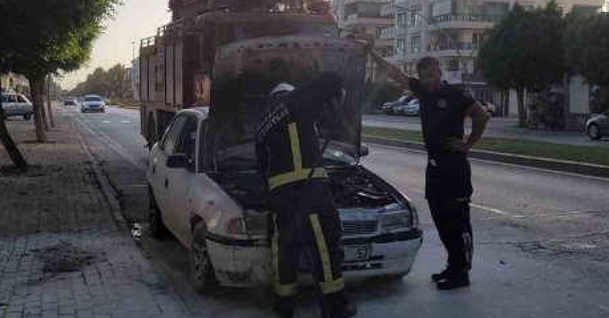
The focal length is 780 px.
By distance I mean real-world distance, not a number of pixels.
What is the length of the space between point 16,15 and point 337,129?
677 centimetres

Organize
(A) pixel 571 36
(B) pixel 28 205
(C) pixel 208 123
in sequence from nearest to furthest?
1. (C) pixel 208 123
2. (B) pixel 28 205
3. (A) pixel 571 36

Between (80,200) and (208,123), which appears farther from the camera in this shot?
(80,200)

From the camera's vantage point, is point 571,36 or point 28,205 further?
point 571,36

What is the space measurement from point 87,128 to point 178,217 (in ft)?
93.2

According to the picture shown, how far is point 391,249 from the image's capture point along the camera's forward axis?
5554mm

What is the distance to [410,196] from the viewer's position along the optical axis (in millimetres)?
11117

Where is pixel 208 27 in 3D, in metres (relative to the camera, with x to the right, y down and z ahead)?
(-1.56, -2.13, 12.71)

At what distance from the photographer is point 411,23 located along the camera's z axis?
7700 centimetres

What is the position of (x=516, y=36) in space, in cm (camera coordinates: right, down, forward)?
(993, -573, 3641)

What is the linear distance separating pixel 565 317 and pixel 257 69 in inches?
132

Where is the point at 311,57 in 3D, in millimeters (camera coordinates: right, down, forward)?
(67, -912, 7059)

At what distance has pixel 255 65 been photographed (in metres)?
6.89

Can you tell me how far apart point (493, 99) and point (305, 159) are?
6089 centimetres

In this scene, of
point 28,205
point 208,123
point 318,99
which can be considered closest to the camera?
point 318,99

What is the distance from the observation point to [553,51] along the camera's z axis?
36.3 meters

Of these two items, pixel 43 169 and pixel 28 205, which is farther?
pixel 43 169

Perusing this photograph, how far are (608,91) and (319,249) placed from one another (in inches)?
1407

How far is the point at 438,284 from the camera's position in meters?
5.89

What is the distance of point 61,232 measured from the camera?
8241mm

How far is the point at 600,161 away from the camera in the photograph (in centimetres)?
1435

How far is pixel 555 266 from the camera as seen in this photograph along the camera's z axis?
6528mm

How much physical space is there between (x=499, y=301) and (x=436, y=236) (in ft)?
8.05
